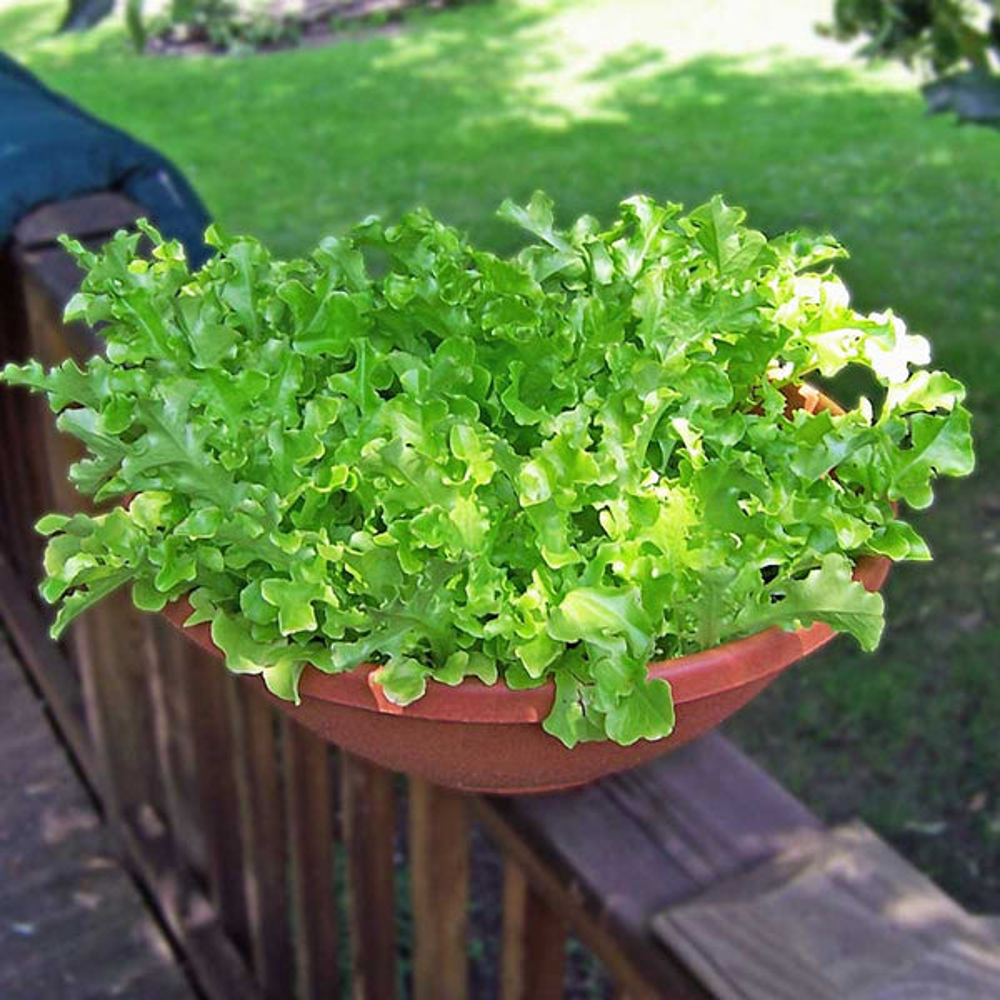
(1) How far from the camera would you say the clay pot rim at <539, 700> is?
Solution: 925 mm.
(2) Which is at less depth: the terracotta pot or the weathered wood plank at <649, 839>?
Solution: The terracotta pot.
(3) Let me know the depth of the spot at <640, 809>.
Solution: 1222 mm.
